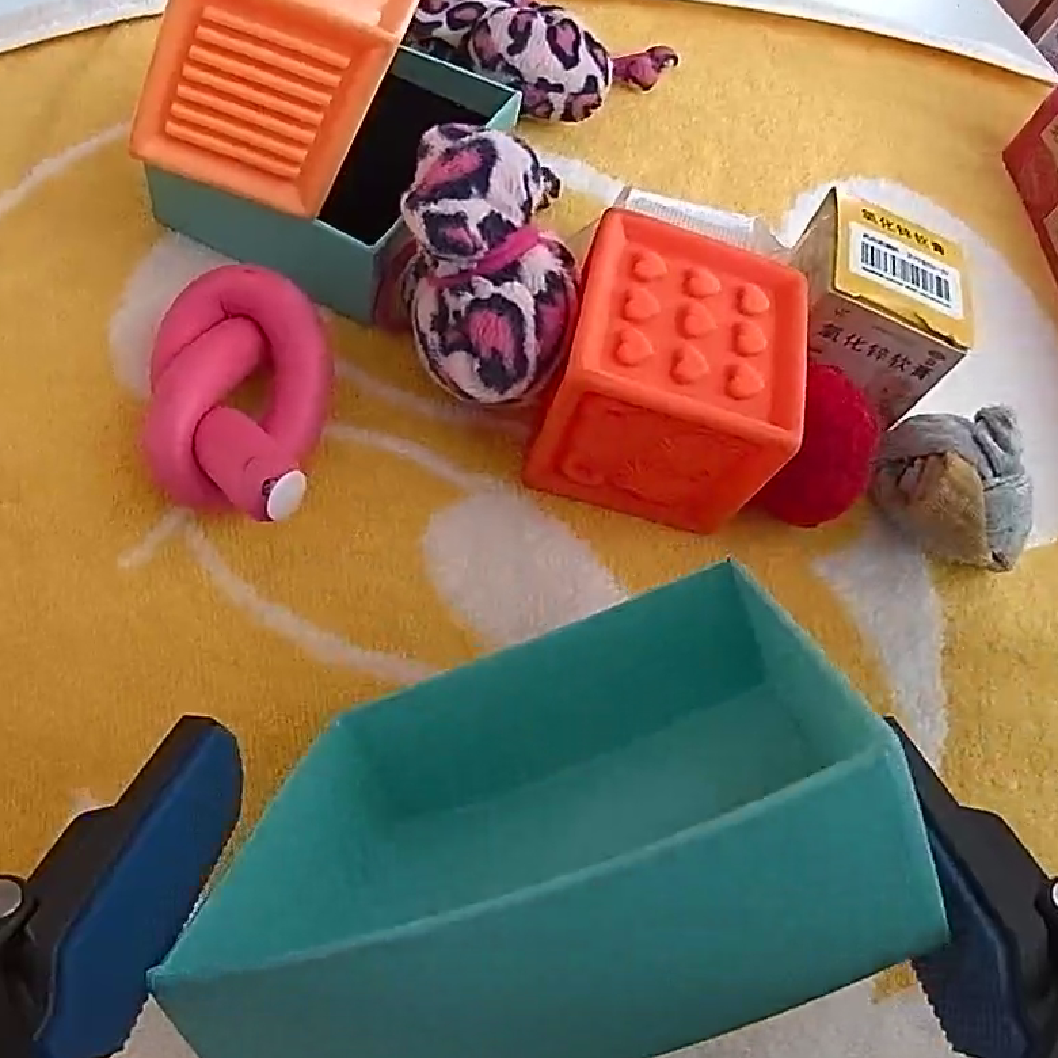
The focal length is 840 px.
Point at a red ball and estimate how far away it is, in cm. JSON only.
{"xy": [830, 467], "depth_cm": 19.6}
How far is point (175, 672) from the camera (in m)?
0.173
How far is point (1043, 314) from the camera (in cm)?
29.3
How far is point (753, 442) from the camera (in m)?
0.173
